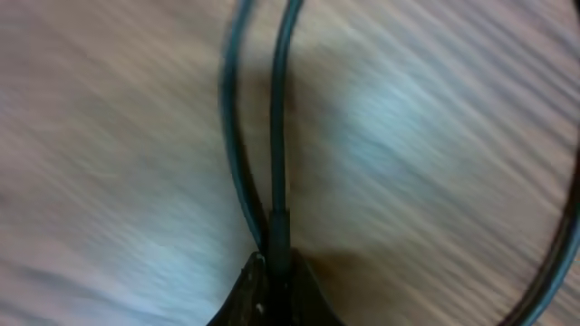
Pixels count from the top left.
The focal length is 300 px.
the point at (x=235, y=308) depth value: 0.062 metres.
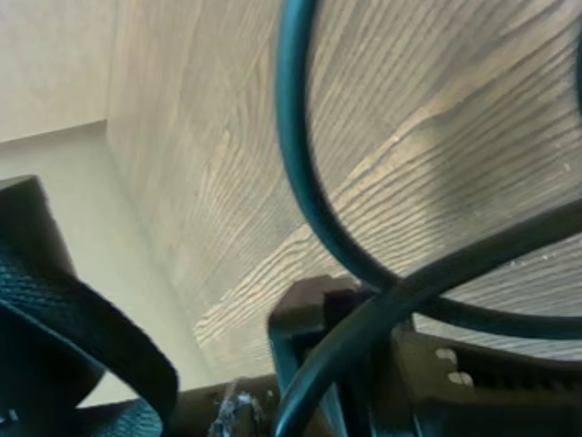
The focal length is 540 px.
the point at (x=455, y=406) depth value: 0.113 metres.
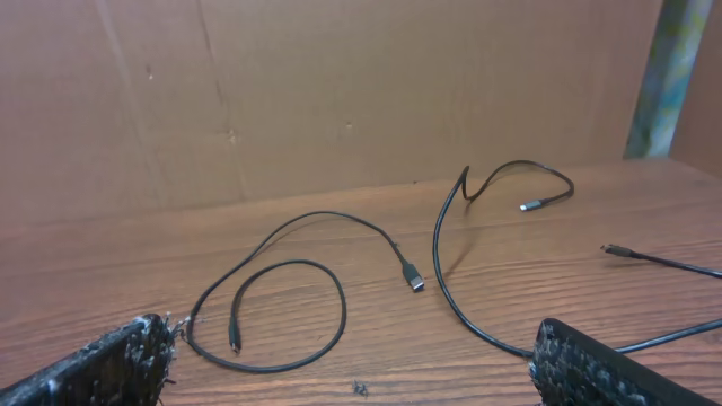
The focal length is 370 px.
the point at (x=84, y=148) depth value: 0.595 metres.
